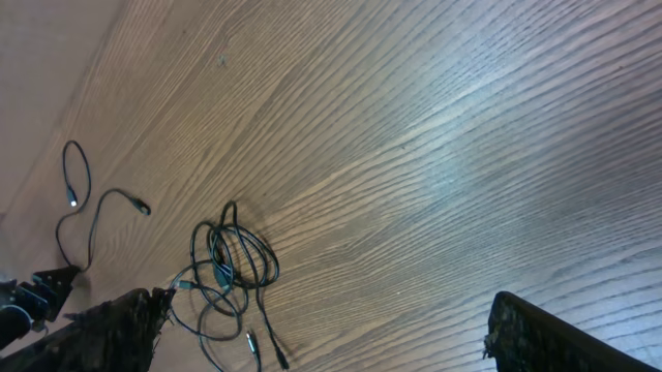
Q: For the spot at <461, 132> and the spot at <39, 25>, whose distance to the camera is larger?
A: the spot at <39, 25>
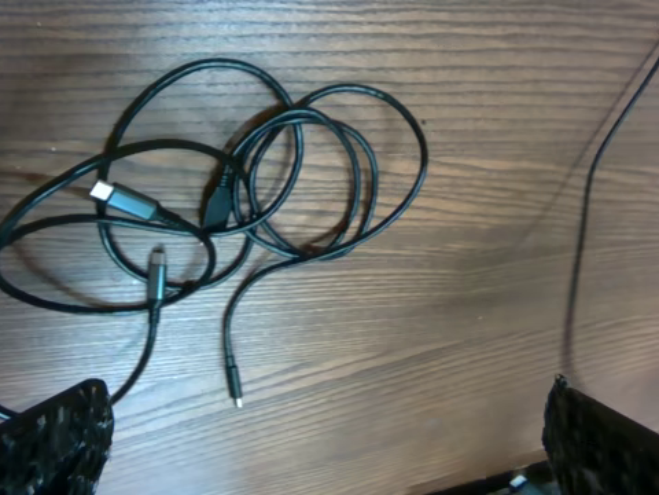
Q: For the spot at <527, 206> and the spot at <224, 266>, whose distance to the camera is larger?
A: the spot at <527, 206>
